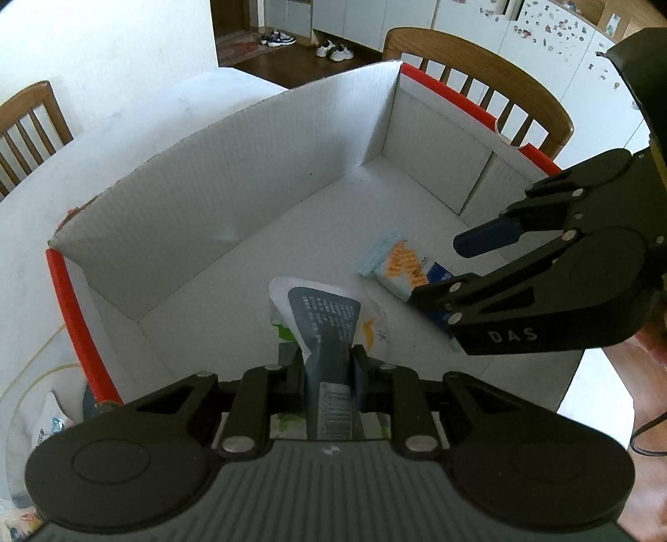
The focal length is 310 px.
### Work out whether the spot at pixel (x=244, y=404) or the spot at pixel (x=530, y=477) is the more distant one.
The spot at pixel (x=244, y=404) is further away.

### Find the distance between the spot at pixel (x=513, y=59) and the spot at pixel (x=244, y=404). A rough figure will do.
Best guess: 199 cm.

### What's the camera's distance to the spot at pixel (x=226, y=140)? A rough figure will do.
Roughly 17 cm from the viewpoint.

